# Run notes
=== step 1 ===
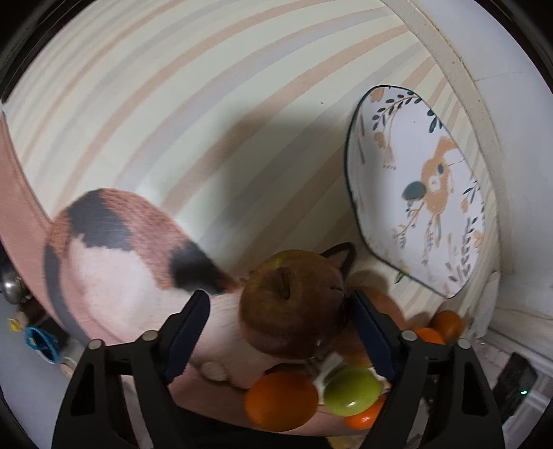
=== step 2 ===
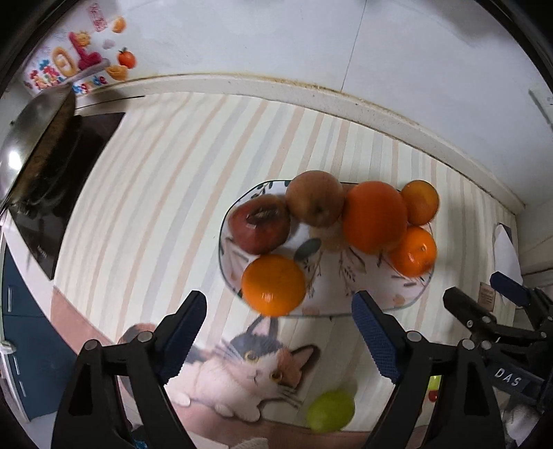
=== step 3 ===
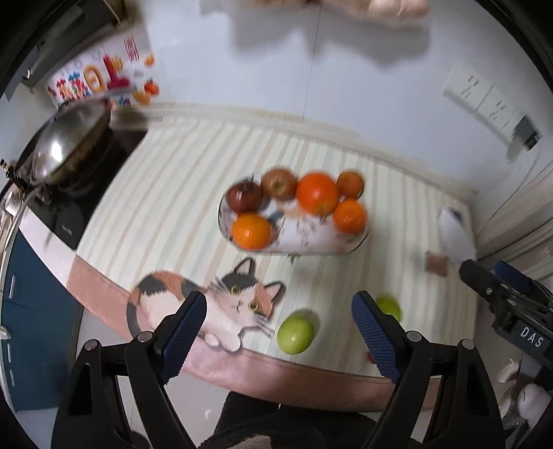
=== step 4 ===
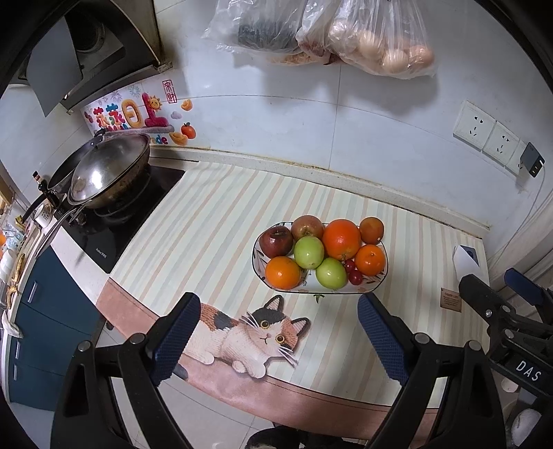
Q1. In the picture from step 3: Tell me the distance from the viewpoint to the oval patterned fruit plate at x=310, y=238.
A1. 37.1 centimeters

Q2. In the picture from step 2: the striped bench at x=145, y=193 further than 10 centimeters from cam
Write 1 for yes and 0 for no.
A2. 1

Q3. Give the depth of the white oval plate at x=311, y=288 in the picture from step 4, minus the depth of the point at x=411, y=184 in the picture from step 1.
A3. 20.8 centimeters

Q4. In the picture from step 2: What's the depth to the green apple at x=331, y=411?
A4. 16.3 centimeters

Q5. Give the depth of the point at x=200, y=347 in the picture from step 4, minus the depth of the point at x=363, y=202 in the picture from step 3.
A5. -7.5 centimeters

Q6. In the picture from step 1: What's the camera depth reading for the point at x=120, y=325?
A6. 12.6 centimeters

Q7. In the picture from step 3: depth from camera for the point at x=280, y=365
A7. 29.1 centimeters

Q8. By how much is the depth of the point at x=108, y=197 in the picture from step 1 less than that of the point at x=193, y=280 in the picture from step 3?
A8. 22.7 centimeters

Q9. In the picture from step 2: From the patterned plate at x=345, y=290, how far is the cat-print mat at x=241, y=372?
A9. 16.2 centimeters

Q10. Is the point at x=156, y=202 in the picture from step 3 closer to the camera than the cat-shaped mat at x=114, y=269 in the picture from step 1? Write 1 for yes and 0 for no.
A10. 0

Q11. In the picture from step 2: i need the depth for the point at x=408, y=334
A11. 6.8 centimeters

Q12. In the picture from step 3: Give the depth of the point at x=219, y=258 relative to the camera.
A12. 35.8 centimeters

